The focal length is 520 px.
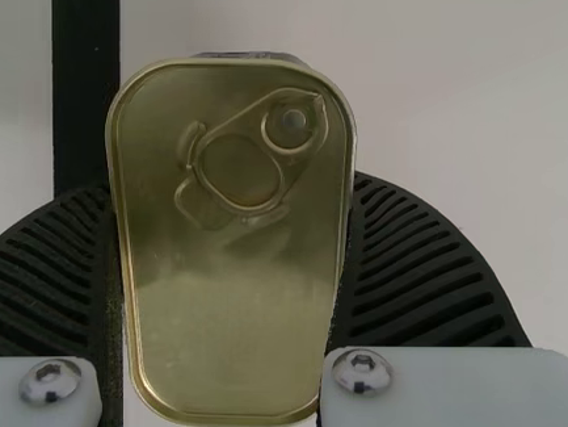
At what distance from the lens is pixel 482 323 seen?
8.0 cm

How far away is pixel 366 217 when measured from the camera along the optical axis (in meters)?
0.107

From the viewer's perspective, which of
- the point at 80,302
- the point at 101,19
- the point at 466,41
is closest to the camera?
the point at 80,302

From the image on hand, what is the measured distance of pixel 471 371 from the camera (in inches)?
2.61

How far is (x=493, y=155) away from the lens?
23.2cm

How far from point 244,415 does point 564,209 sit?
19.0 centimetres

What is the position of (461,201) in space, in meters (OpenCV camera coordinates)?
(0.078, -0.005, 0.230)

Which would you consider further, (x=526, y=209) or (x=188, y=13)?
(x=526, y=209)

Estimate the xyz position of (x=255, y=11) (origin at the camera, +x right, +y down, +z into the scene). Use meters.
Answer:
(-0.012, -0.081, 0.203)

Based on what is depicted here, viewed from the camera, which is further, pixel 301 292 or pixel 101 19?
pixel 101 19

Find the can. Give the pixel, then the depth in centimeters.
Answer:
(231, 334), 11.8 centimeters

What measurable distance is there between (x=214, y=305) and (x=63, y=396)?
0.181 feet

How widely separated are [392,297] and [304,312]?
0.034m

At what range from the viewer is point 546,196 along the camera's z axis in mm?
239

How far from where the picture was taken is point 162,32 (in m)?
0.196

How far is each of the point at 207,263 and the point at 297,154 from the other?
31mm

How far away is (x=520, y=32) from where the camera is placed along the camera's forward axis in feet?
0.755

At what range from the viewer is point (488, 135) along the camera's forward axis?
230 millimetres
